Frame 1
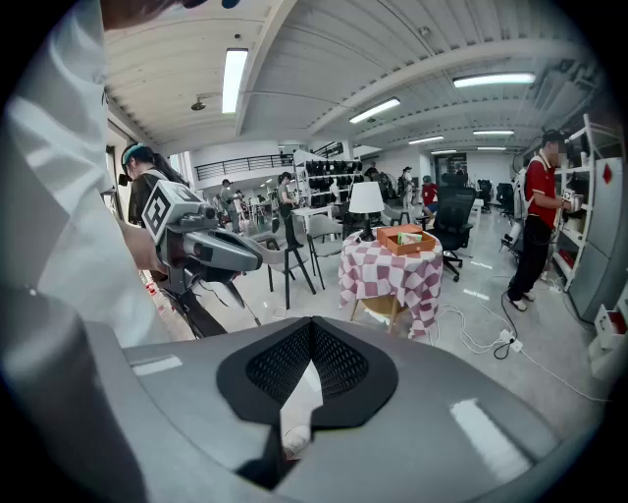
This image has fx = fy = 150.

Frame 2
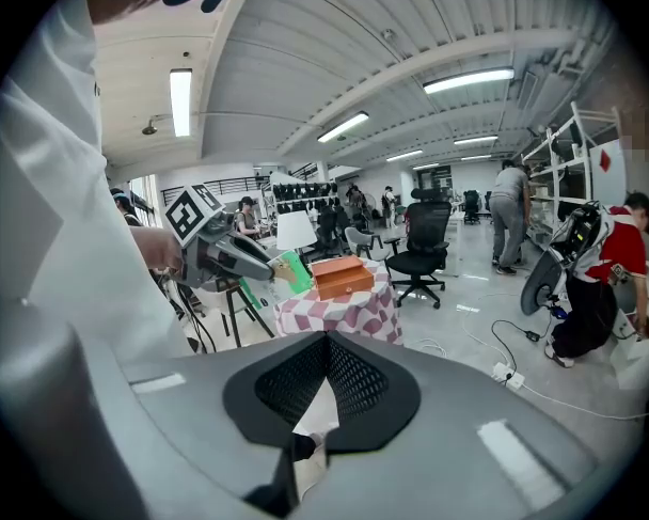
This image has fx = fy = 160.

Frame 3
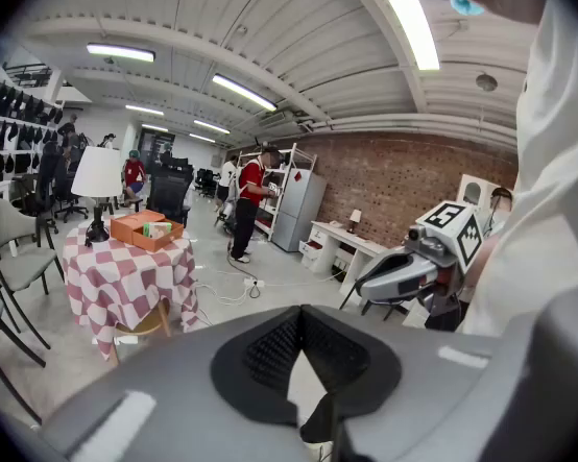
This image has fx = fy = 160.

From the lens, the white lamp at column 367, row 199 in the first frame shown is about 2.6 feet away.
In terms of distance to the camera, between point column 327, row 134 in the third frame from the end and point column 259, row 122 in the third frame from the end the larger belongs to point column 327, row 134 in the third frame from the end.
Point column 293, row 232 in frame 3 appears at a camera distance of 9.0 feet.
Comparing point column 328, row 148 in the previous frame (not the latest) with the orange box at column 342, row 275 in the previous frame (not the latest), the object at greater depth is point column 328, row 148 in the previous frame (not the latest).
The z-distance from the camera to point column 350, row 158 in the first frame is 14.7 feet.
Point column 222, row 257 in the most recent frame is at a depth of 6.7 feet.
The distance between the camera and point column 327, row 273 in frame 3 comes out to 8.1 feet.
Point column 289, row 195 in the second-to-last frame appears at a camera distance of 11.5 feet.
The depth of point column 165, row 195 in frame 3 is 5.3 feet.
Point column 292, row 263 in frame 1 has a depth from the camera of 4.6 feet.
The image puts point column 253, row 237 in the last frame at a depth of 10.3 feet.
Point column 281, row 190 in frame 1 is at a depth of 7.6 feet.
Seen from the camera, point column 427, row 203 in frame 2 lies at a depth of 5.1 feet.
